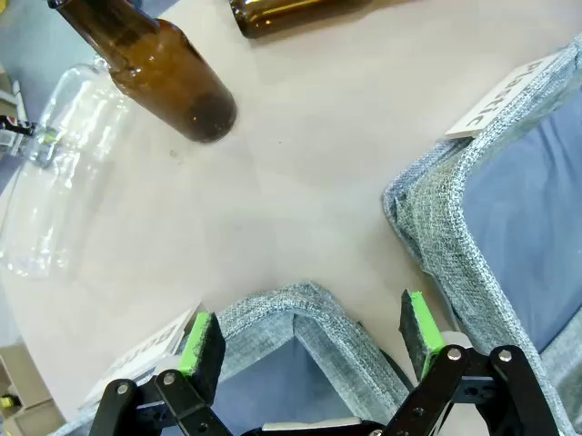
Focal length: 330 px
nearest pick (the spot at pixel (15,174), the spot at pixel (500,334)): spot at pixel (500,334)
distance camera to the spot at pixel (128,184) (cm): 28.6
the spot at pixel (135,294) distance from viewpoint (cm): 27.4
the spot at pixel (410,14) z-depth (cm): 25.6
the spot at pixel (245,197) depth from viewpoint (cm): 26.5
